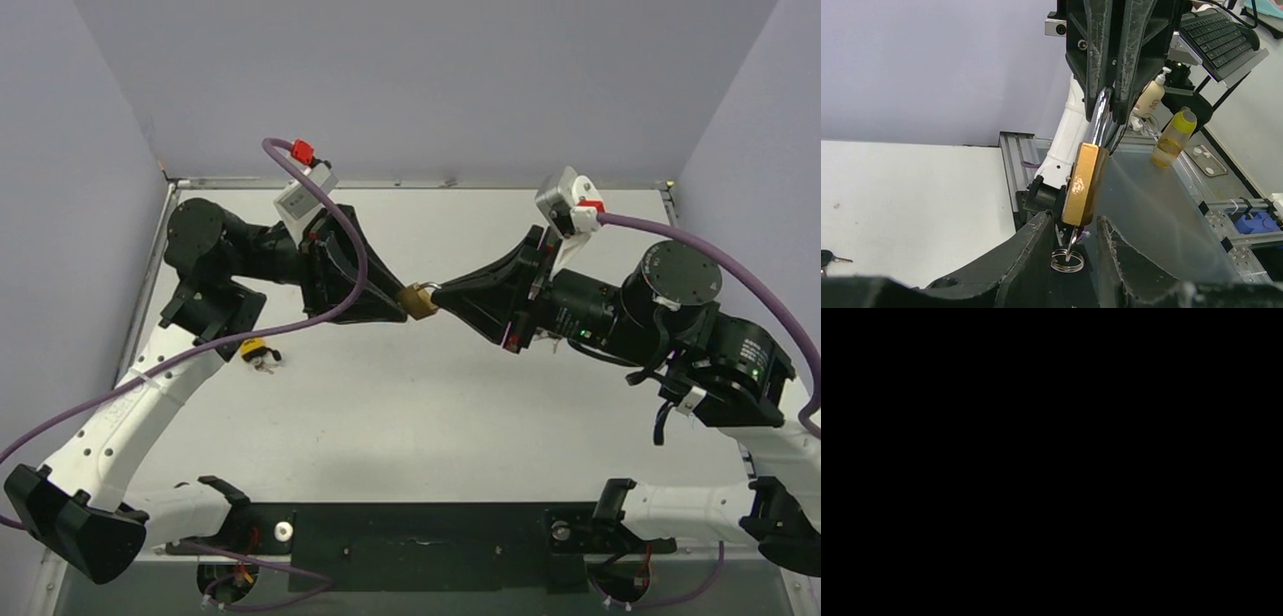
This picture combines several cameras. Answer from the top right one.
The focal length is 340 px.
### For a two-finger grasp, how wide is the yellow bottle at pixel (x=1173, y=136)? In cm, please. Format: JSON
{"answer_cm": 7.5}

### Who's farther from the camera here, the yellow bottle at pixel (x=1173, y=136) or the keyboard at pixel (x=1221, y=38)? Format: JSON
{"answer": "yellow bottle"}

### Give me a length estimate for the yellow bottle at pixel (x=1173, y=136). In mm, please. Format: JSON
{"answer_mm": 185}

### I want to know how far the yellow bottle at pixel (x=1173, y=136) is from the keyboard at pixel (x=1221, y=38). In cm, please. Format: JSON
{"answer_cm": 28.3}

